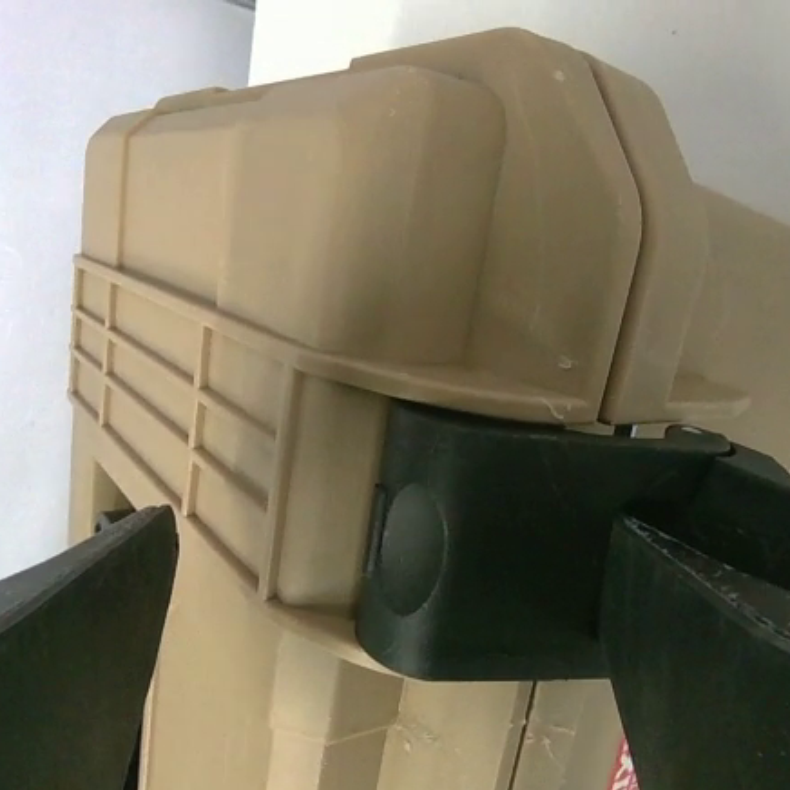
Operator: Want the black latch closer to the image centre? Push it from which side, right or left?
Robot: Right.
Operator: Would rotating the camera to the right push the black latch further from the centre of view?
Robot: No.
